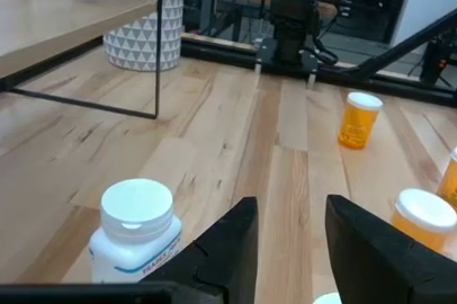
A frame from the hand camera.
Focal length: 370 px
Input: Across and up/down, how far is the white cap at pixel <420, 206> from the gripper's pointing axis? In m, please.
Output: You'd move 0.112 m right and 0.079 m down.
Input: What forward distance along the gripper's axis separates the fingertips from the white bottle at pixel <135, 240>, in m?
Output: 0.070 m along the approach axis.
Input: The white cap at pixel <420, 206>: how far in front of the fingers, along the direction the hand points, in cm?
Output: 14.7 cm or so.
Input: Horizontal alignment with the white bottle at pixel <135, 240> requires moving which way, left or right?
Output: I'd say left.
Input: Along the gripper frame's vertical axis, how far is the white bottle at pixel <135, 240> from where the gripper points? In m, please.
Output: It's 0.057 m down.
